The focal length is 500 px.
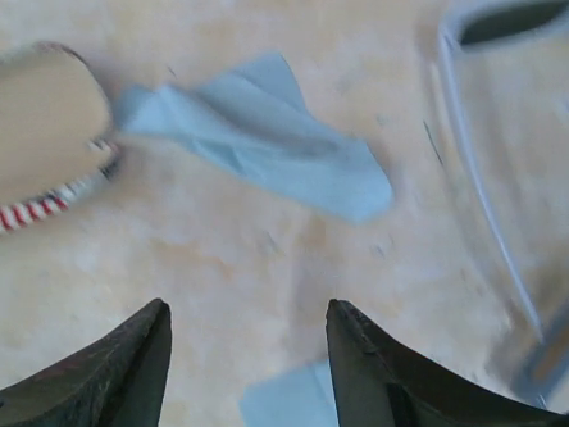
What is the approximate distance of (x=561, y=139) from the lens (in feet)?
0.830

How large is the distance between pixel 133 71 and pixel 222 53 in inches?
2.17

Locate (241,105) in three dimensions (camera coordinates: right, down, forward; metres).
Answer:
(-0.024, -0.059, 0.280)

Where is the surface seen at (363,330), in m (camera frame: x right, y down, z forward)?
(0.018, 0.027, 0.114)

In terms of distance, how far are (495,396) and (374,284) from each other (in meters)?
0.180

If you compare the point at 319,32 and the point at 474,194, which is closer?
the point at 474,194

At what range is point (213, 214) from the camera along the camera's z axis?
27.9 centimetres

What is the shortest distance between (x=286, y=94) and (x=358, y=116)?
41mm

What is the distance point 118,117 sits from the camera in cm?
29.6

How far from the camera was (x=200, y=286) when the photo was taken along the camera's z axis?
0.900 ft

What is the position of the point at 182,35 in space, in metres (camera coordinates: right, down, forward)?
(-0.060, -0.104, 0.297)

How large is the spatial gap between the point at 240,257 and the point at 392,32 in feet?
0.477

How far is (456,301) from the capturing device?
25.1cm

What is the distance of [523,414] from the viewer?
66 mm

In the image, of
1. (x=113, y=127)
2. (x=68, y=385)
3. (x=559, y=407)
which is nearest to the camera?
(x=68, y=385)

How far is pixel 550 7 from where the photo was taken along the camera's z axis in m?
0.236

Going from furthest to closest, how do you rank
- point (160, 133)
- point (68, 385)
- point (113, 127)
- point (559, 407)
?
1. point (113, 127)
2. point (160, 133)
3. point (559, 407)
4. point (68, 385)

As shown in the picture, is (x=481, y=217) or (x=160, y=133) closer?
(x=481, y=217)

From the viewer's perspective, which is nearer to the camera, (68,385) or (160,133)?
(68,385)

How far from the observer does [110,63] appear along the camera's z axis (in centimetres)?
30.3

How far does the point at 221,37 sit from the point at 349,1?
0.244 feet

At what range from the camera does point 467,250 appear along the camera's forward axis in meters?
0.253

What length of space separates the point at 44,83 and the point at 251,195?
0.147 m
